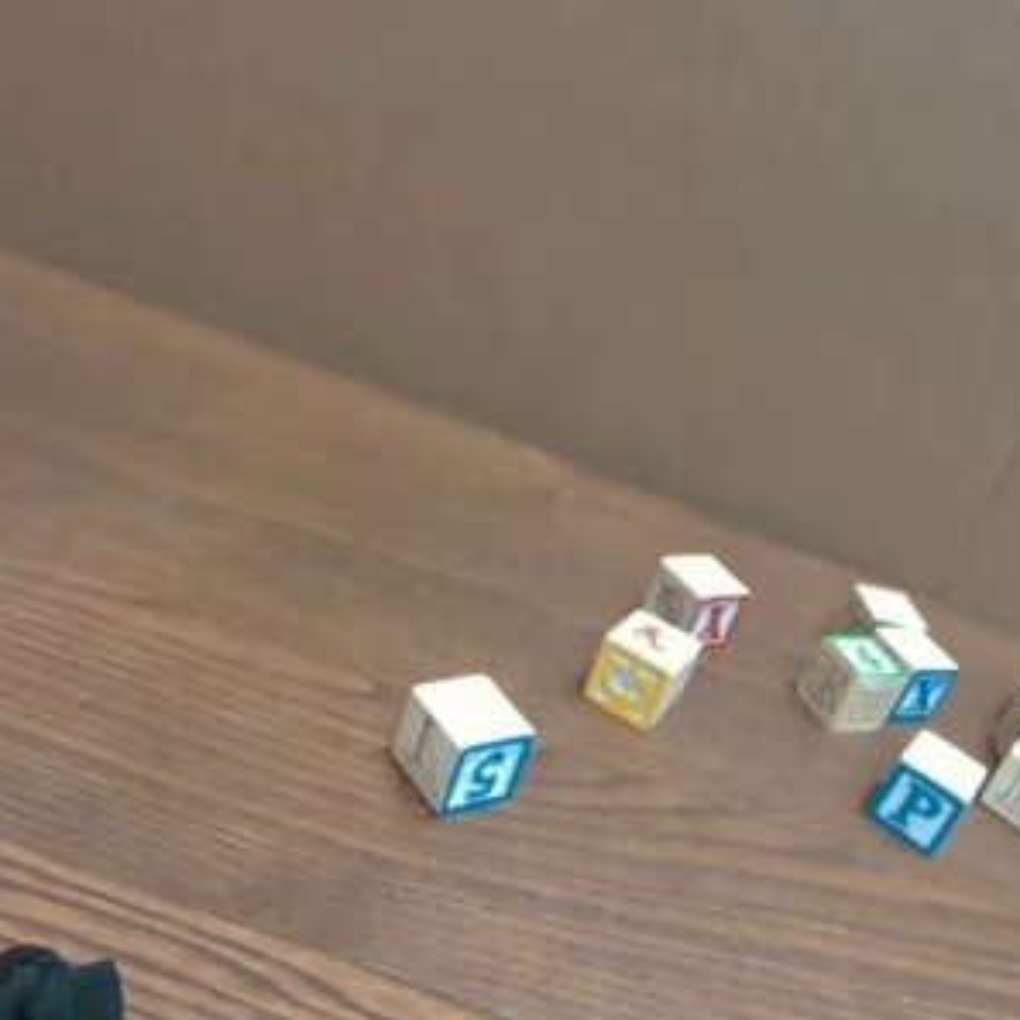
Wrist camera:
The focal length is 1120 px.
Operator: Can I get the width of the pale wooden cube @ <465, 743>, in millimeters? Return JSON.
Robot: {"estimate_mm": 40}
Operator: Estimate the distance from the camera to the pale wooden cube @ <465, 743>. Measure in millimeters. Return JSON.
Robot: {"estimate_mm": 340}
